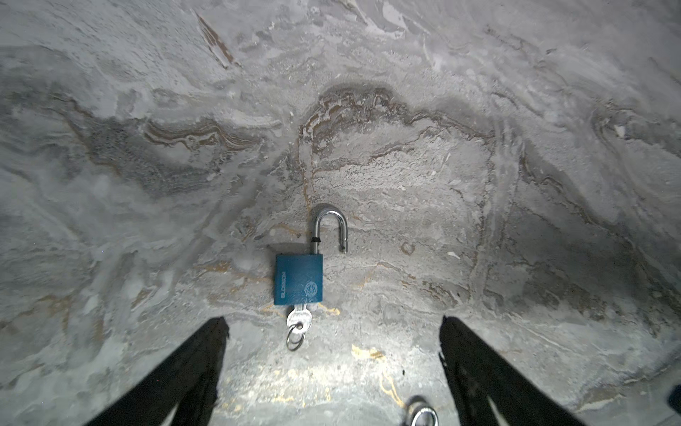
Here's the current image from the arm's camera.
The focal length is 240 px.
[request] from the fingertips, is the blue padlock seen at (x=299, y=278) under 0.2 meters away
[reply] Yes.
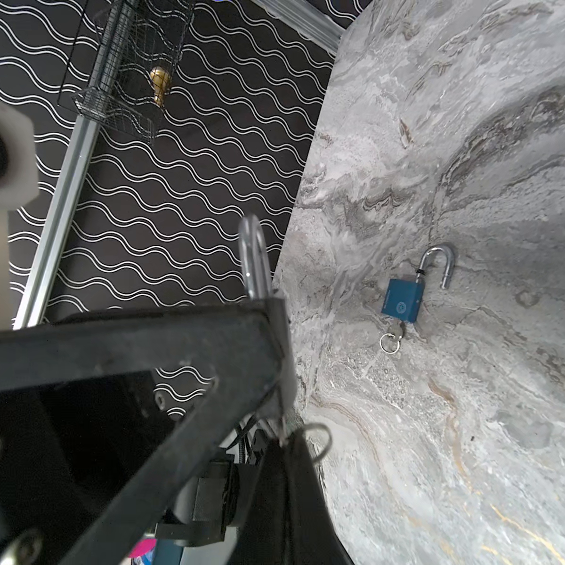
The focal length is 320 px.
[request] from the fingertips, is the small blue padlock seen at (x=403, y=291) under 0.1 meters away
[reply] No.
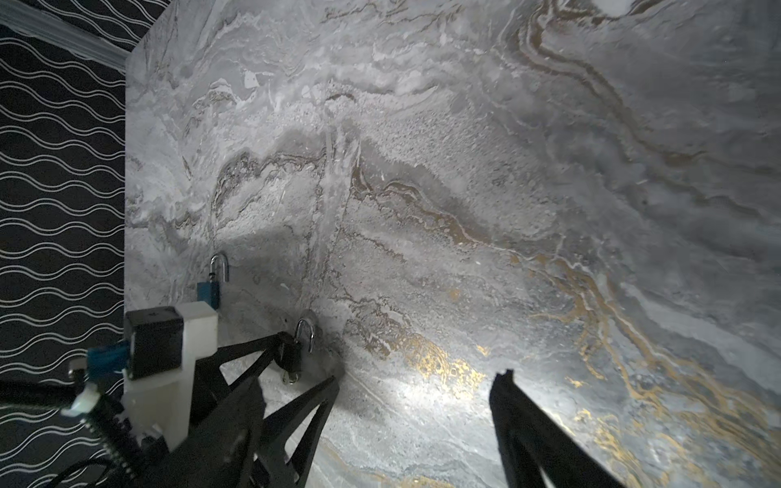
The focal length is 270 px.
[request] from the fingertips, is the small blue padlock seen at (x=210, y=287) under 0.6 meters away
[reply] Yes.
